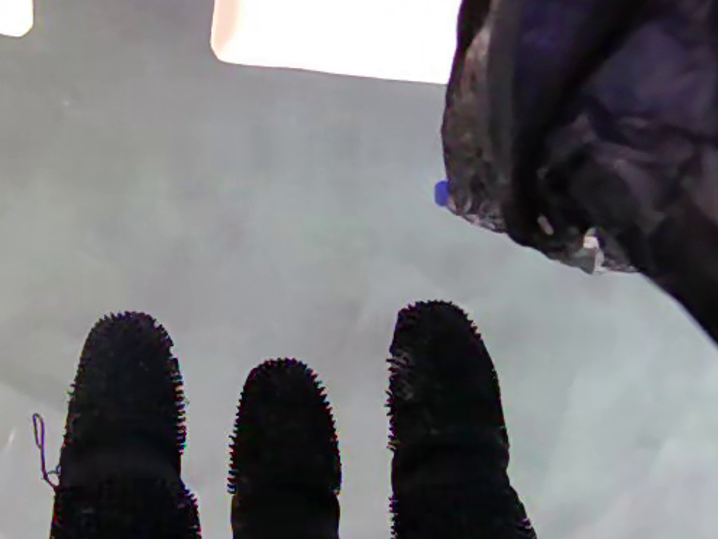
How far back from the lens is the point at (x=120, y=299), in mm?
About 481 mm.
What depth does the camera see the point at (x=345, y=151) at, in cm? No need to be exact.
I'd say 59 cm.
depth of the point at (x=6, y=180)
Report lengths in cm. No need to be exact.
Maybe 44 cm.
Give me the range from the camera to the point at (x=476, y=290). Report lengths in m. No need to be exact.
Looks like 0.65 m.
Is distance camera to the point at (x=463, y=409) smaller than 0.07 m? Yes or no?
no
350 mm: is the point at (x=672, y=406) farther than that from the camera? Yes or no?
yes
